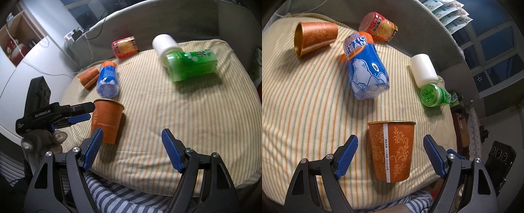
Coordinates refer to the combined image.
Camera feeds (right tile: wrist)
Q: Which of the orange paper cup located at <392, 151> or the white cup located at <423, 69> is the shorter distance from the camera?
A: orange paper cup
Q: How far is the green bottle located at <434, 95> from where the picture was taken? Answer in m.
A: 0.253
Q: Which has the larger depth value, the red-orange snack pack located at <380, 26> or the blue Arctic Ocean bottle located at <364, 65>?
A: red-orange snack pack
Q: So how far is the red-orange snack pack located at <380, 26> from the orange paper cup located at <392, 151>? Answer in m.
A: 0.290
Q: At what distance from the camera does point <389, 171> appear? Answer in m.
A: 0.111
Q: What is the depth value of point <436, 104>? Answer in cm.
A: 25.8
